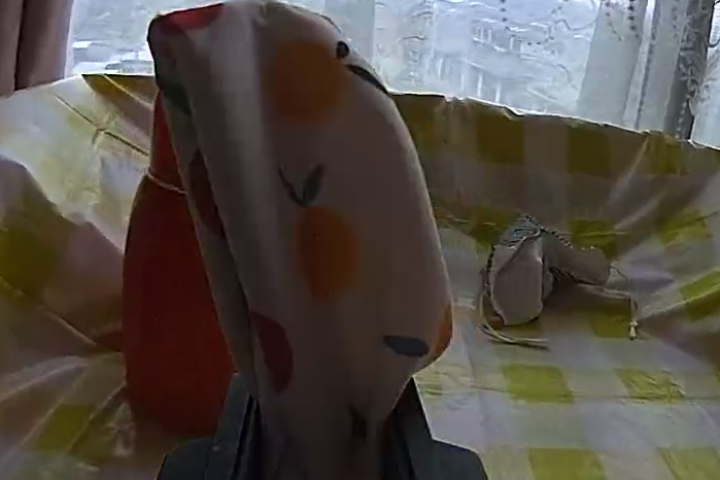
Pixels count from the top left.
Judging by the image, how wide do you think the fruit-print pouch near (301, 171) is?
Approximately 0.038 m
Need depth of the fruit-print pouch near (301, 171) from the camera.
Approximately 0.098 m
